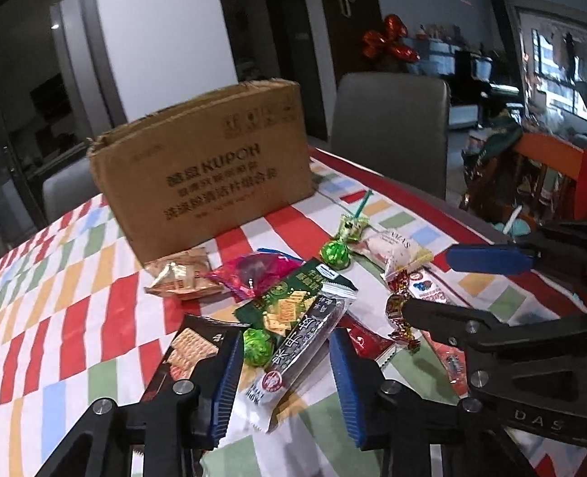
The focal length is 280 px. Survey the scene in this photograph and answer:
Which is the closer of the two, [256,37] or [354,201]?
[354,201]

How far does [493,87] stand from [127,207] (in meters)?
3.87

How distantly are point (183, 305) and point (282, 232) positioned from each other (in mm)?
130

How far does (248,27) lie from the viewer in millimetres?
3052

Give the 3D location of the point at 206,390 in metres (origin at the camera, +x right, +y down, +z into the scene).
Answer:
(-0.027, 0.047, 0.075)

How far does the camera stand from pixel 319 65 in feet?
7.79

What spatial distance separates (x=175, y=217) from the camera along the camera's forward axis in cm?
28.0

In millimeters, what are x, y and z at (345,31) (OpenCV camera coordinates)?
(477, -1889, 1994)

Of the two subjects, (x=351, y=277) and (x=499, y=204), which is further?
(x=499, y=204)

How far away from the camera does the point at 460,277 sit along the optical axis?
21.3cm

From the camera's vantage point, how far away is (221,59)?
1184mm

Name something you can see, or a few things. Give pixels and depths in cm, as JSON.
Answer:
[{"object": "open cardboard box", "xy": [203, 173], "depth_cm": 27.1}, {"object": "dark long snack bar", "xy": [299, 346], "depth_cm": 15.9}, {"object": "green lollipop", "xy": [256, 346], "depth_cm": 16.9}]

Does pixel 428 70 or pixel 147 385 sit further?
pixel 428 70

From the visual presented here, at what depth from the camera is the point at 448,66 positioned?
254.5cm

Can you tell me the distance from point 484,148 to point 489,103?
341.6 cm

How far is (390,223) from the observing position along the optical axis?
0.29 metres

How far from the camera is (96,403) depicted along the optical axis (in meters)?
0.06

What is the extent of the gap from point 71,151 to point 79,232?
10.001ft
